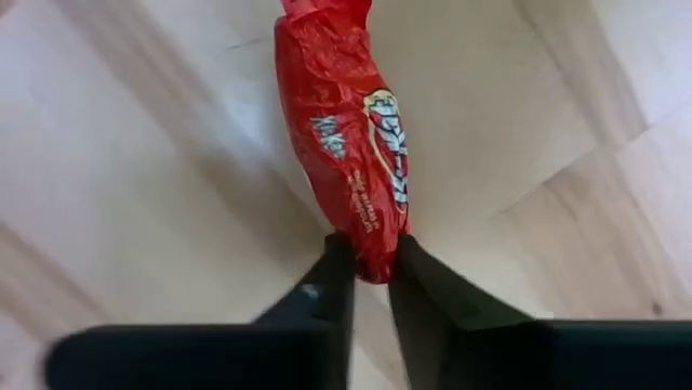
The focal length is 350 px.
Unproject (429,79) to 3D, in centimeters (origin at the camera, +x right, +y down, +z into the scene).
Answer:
(2.4, -3.2, 10.0)

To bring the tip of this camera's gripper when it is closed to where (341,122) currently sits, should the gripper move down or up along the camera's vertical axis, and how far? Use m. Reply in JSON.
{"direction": "up", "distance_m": 0.035}

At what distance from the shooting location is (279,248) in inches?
4.35

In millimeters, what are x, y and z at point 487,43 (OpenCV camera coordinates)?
(40, -42, 99)

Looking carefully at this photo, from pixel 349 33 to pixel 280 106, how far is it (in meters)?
0.03

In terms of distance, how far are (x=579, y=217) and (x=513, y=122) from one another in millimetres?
40

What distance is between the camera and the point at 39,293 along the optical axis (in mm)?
110

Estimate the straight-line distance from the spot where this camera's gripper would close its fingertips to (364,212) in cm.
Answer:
2.7

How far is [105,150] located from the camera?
10.0 cm

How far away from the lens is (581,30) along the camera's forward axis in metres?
0.10

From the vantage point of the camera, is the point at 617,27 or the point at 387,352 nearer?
the point at 617,27

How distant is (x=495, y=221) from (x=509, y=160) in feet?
0.06

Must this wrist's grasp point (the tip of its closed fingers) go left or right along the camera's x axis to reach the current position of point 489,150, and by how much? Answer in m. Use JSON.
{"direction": "right", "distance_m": 0.033}

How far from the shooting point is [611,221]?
114 mm

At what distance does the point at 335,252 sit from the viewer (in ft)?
0.29

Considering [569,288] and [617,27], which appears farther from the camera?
[569,288]

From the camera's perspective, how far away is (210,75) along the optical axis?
0.318 ft

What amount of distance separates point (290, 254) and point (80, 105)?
0.07m

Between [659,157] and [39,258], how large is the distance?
195 millimetres

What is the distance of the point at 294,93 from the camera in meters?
0.08

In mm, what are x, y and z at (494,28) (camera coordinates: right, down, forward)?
(42, -46, 98)

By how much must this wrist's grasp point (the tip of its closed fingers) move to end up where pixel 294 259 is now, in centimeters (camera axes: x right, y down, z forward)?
(-2.6, 0.2, 0.3)

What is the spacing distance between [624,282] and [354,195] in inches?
4.11

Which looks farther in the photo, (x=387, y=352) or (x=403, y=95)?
(x=387, y=352)

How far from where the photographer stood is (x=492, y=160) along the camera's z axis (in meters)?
0.11
